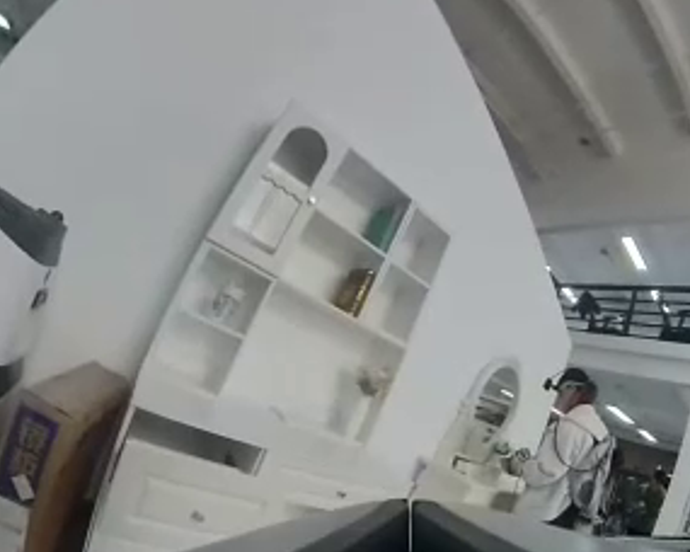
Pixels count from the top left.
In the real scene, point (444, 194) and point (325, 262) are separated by 88.6 centimeters, point to point.
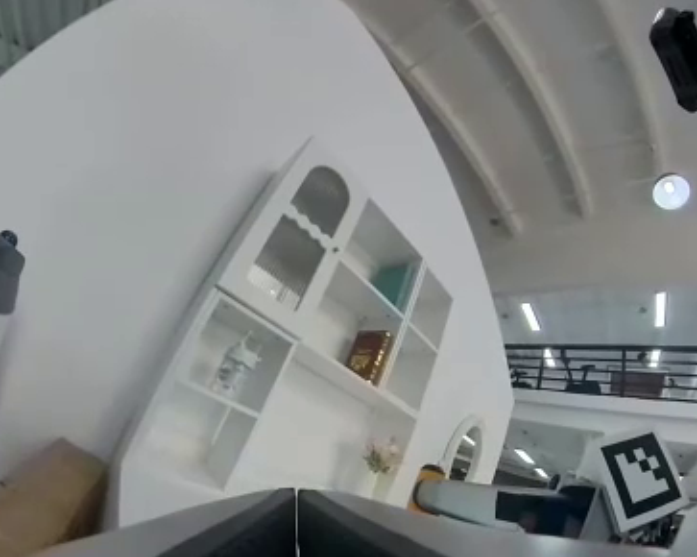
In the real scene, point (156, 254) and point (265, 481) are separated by 92.7 centimeters, point to point.
